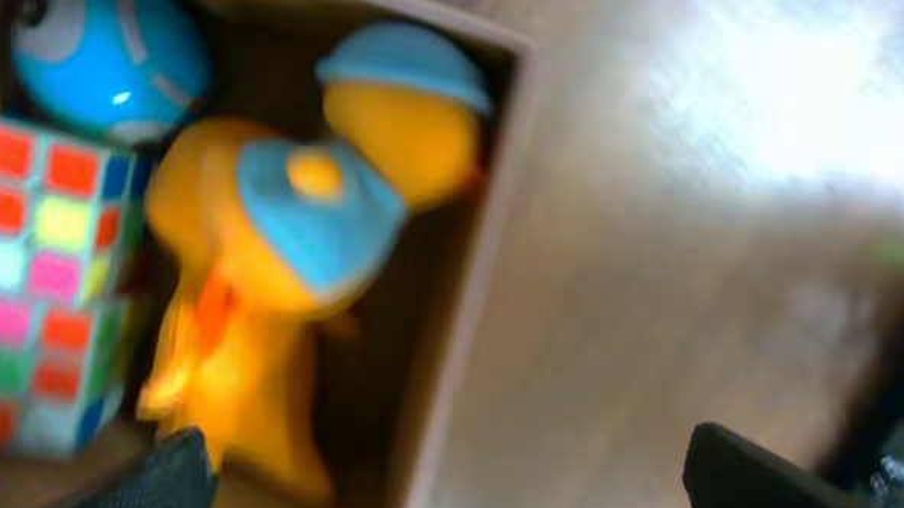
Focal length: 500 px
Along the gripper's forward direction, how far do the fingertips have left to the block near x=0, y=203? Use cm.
It's 8.6 cm.
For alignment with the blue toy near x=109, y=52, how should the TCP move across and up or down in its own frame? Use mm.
It's 109 mm to the left and 67 mm up in the gripper's frame.
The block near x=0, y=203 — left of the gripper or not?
yes
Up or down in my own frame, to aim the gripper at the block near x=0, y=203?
In the gripper's own frame, the vertical direction toward the block near x=0, y=203 is up.
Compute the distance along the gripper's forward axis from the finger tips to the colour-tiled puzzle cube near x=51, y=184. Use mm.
Around 90 mm forward.
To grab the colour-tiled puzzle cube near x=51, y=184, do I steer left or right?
For the colour-tiled puzzle cube near x=51, y=184, it's left.
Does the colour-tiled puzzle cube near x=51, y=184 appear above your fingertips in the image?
Yes.
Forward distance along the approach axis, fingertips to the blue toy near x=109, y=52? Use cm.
About 10.2 cm.
